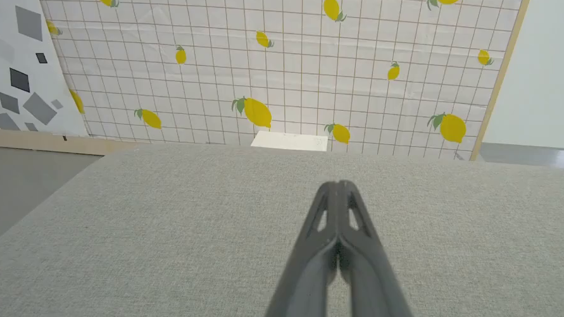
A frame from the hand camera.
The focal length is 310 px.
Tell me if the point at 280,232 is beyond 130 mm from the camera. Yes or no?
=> Yes
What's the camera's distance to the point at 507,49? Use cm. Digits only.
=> 74.5
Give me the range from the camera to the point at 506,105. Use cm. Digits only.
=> 96.1
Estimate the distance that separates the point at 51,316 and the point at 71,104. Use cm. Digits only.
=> 100.7
